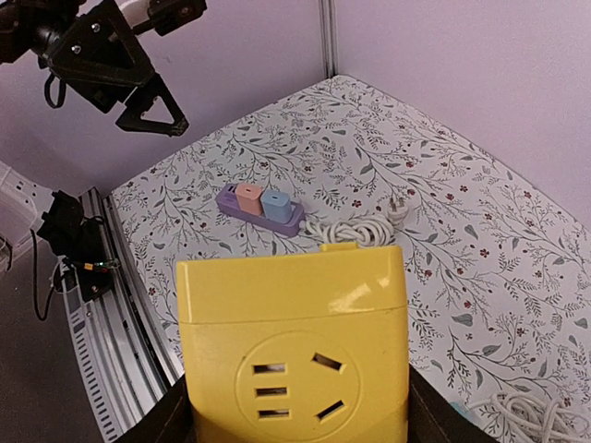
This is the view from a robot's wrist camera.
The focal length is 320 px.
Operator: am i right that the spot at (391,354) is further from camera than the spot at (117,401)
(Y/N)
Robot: N
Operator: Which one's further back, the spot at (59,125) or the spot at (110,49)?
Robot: the spot at (59,125)
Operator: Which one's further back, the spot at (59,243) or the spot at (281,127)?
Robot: the spot at (281,127)
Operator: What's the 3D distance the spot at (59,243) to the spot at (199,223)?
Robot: 0.259 meters
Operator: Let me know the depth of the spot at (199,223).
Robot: 0.552 meters
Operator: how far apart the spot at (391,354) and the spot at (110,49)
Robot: 0.247 meters
